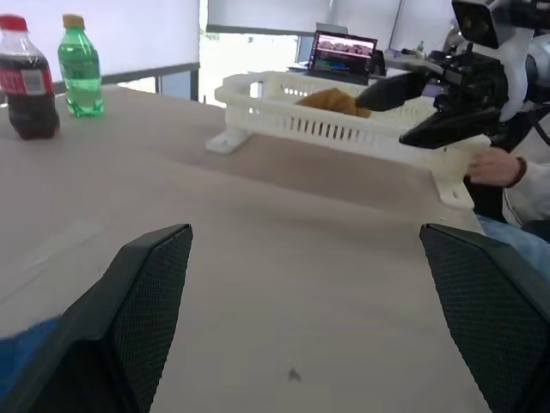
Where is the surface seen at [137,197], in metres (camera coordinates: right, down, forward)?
(-0.156, -0.013, 0.376)

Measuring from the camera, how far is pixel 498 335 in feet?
0.221

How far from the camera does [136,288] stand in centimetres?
6.6

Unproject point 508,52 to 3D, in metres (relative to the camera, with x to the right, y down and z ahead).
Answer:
(0.199, -0.135, 0.288)

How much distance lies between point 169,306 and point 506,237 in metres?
0.904

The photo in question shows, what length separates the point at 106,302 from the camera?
0.062 meters

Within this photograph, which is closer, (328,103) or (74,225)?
(74,225)

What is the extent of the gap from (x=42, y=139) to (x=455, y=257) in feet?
1.877

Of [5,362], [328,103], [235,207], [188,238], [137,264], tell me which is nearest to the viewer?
[137,264]

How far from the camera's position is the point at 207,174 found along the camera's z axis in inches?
17.62

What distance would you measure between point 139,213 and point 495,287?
0.335m

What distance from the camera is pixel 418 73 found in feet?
1.087

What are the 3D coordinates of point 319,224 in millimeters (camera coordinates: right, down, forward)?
(45, 17, 366)

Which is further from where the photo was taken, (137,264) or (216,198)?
(216,198)

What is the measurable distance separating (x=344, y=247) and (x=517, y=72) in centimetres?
21.6

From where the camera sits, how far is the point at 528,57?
30.6 centimetres

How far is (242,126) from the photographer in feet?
1.490

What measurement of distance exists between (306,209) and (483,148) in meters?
0.207

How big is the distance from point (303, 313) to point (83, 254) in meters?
0.192

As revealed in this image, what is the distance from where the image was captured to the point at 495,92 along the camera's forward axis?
29.6 cm

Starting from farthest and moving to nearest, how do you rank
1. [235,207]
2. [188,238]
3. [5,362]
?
[235,207] > [5,362] > [188,238]

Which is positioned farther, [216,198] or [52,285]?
[216,198]

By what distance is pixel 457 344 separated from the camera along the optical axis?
0.276 ft
